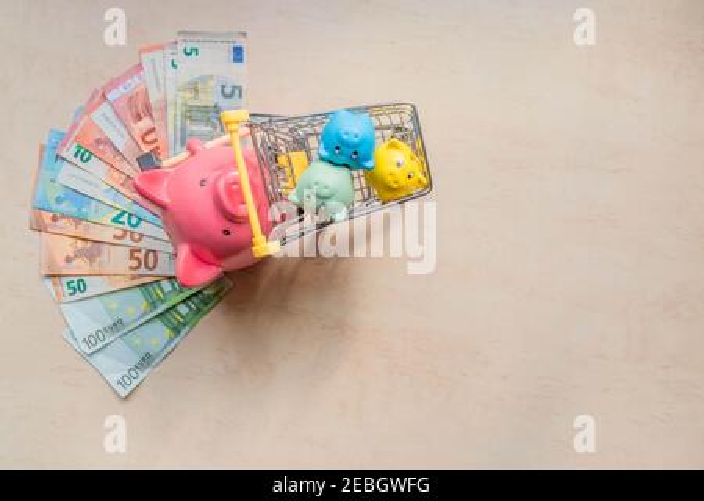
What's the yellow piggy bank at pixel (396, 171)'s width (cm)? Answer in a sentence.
The yellow piggy bank at pixel (396, 171) is approximately 4.2 centimeters in width.
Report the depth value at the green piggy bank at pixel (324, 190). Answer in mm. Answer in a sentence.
The green piggy bank at pixel (324, 190) lies at roughly 828 millimeters from the camera.
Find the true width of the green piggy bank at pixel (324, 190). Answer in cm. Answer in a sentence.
The span of the green piggy bank at pixel (324, 190) from edge to edge is 4.3 centimeters.
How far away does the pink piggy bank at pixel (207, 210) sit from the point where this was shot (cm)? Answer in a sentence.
The camera sees the pink piggy bank at pixel (207, 210) at a depth of 85.0 centimeters.
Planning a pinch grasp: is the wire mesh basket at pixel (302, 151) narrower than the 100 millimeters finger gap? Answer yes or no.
yes
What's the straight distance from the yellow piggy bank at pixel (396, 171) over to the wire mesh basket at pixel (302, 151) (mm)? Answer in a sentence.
A straight line from the yellow piggy bank at pixel (396, 171) to the wire mesh basket at pixel (302, 151) would be 90 millimeters long.
